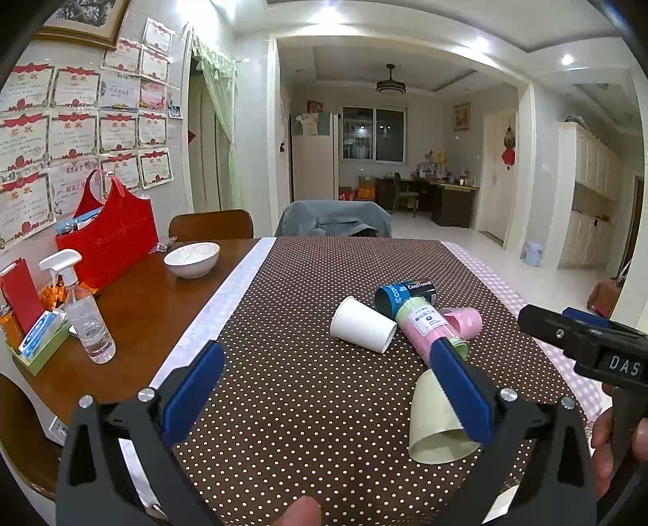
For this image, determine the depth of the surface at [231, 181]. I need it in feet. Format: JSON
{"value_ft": 7.2}
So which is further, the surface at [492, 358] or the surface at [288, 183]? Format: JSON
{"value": "surface at [288, 183]"}
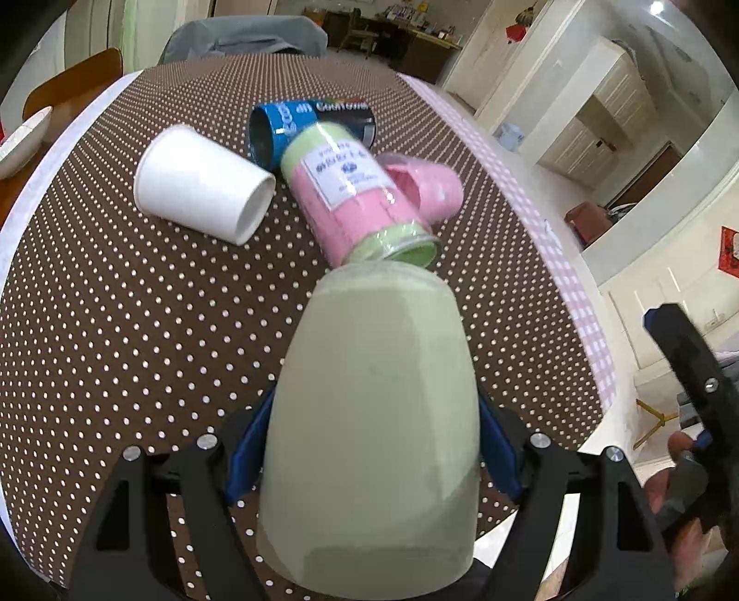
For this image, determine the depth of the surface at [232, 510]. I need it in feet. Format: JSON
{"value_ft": 0.4}
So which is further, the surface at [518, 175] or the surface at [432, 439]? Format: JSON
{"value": "surface at [518, 175]"}
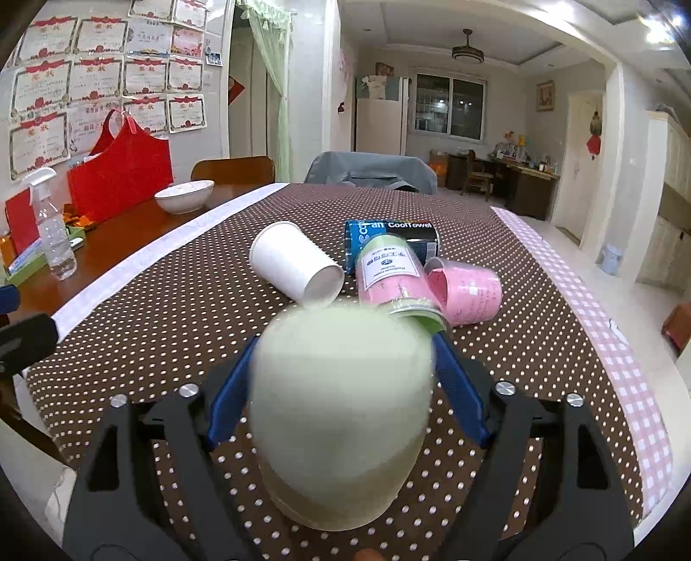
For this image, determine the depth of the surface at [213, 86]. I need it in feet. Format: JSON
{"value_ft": 3.7}
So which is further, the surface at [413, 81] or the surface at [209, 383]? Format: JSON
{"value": "surface at [413, 81]"}
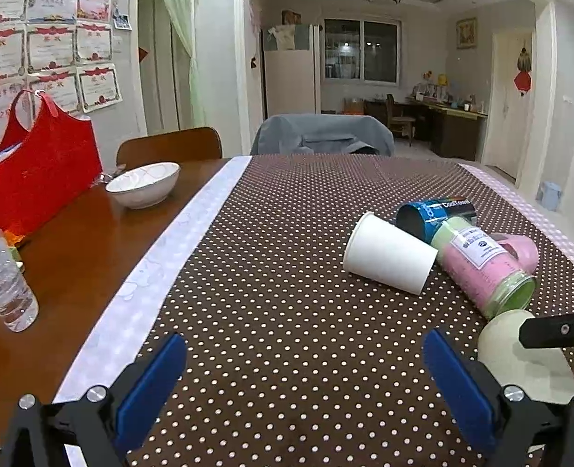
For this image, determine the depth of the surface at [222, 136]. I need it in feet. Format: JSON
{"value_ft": 7.6}
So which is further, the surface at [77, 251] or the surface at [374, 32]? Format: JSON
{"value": "surface at [374, 32]"}
